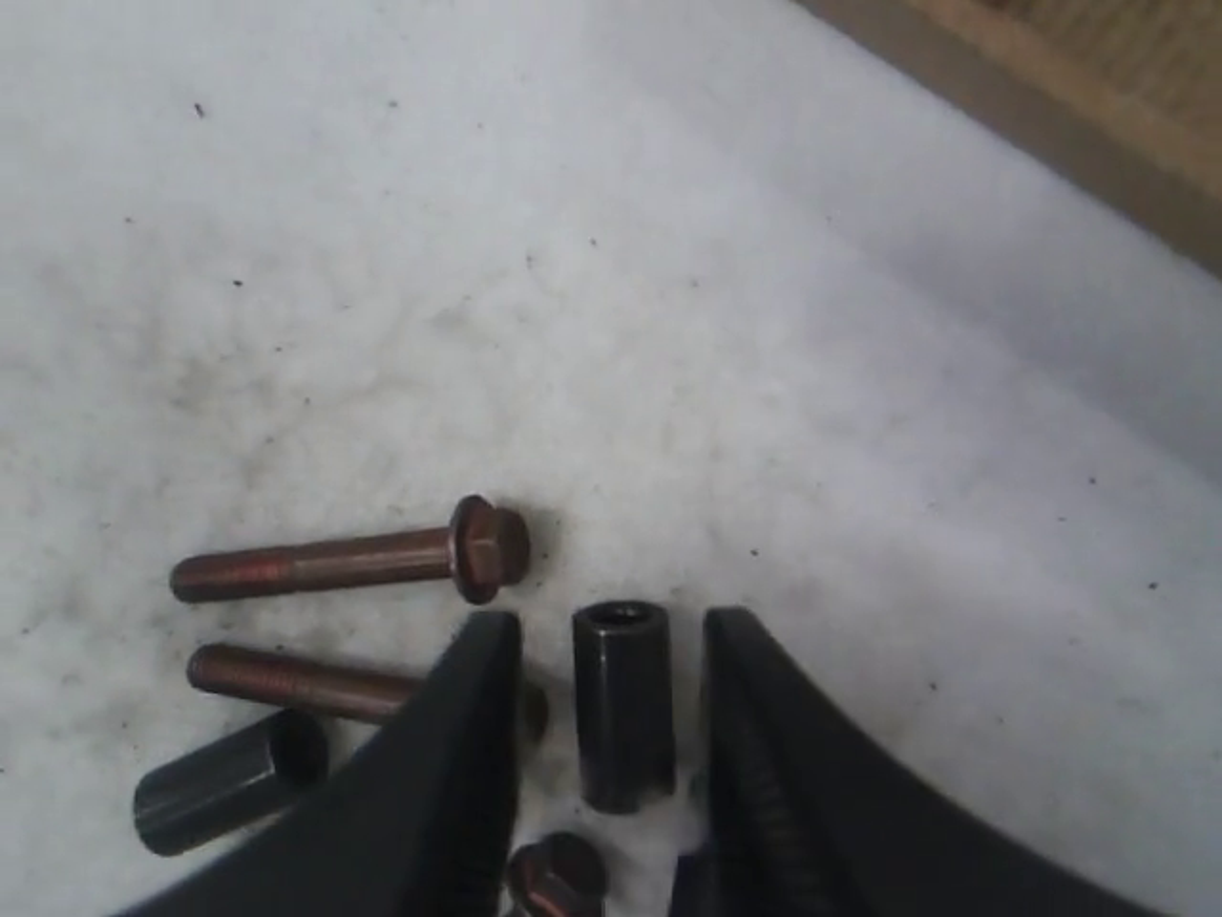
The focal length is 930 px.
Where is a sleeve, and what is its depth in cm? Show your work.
Location: (625, 717)
Endpoints: (619, 602), (629, 812)
Apparent size = sqrt((629 - 619)^2 + (812 - 602)^2) = 210 px
True size: about 3.6 cm
Depth = focal length * true size / apparent size = 930 * 3.6 / 210 = 15.9 cm
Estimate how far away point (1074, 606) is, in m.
0.162
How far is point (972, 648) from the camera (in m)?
0.166
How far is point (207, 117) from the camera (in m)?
0.189
